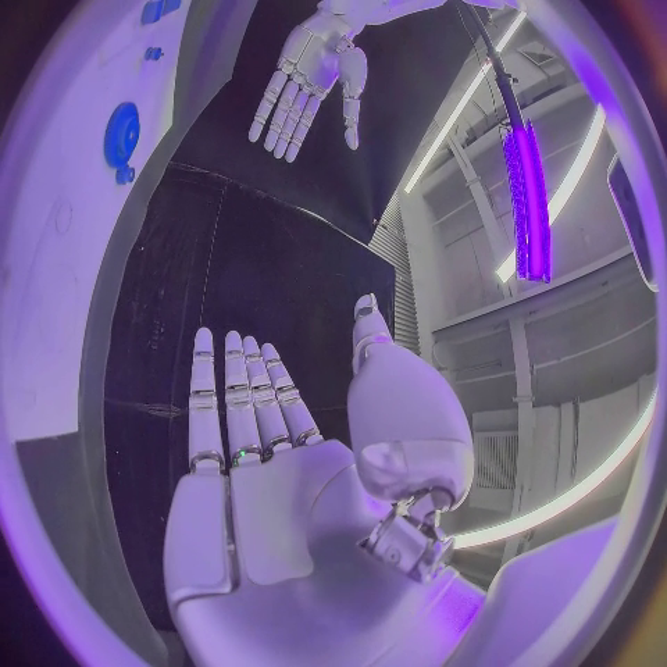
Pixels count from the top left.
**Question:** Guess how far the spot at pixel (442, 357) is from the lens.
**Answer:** 175 cm

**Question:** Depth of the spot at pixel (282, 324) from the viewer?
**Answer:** 80 cm

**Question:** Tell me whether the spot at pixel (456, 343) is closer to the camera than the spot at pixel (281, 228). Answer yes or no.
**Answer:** no

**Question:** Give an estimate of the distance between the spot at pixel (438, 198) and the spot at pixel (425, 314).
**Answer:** 173 cm

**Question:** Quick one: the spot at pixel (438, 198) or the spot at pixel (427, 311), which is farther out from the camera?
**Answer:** the spot at pixel (438, 198)

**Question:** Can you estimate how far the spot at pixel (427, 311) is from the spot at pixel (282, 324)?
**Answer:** 150 cm

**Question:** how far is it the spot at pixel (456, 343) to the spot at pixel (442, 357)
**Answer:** 19 cm

